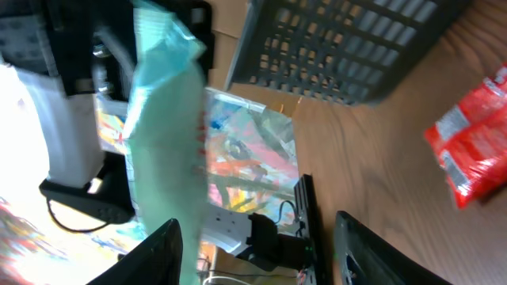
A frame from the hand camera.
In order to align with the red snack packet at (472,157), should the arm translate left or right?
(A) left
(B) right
(B)
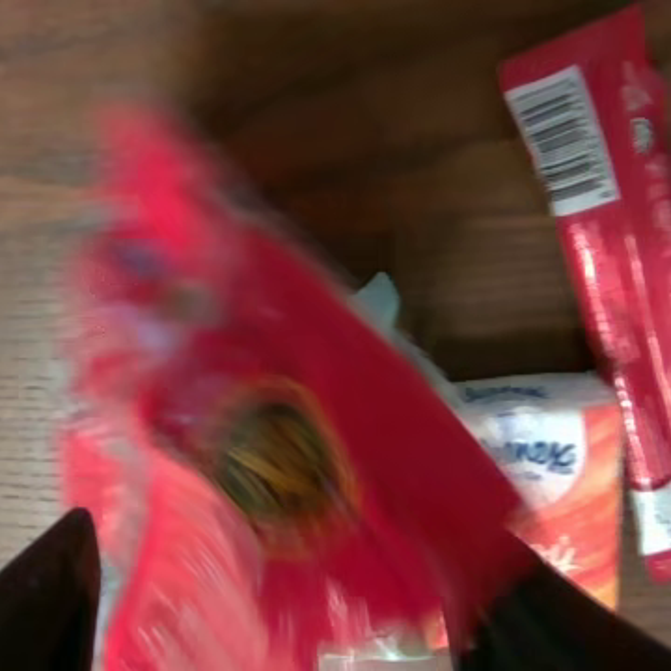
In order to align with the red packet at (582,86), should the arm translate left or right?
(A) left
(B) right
(B)
